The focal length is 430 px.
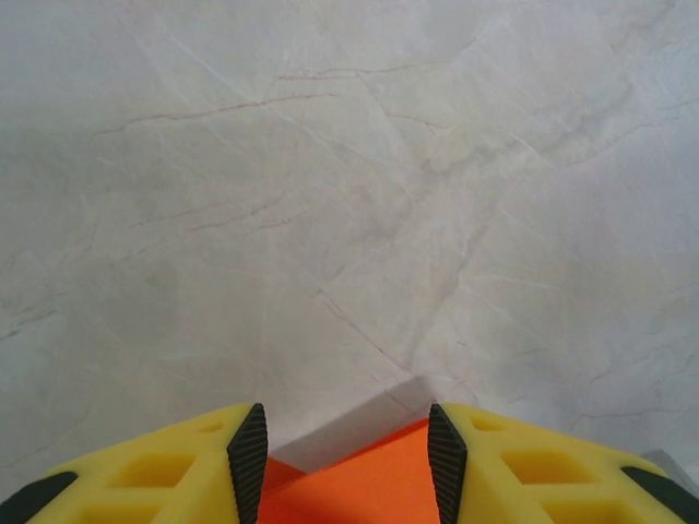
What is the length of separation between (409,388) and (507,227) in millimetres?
77

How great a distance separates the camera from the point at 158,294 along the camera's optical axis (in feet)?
0.37

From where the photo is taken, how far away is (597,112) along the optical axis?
210mm

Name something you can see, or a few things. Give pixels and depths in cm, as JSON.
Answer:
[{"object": "orange paper", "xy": [366, 486], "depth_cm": 12.5}]

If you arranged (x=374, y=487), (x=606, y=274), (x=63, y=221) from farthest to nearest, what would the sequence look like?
(x=606, y=274) > (x=374, y=487) > (x=63, y=221)

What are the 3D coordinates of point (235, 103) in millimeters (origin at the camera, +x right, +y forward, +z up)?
(-32, 126, 47)

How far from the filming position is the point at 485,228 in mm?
168

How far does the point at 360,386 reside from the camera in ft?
0.45

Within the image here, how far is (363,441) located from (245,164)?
93 millimetres

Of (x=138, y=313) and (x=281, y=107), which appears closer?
(x=138, y=313)

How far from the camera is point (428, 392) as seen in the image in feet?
0.49

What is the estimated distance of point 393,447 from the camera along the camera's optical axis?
127 mm

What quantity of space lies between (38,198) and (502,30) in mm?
184

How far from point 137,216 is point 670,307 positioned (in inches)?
10.11

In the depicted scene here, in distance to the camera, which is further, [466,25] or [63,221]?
[466,25]

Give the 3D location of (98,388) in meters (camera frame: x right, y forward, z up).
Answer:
(-0.060, 0.104, -0.031)

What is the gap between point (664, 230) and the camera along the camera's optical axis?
0.23 m

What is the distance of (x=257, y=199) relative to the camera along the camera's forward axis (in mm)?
127
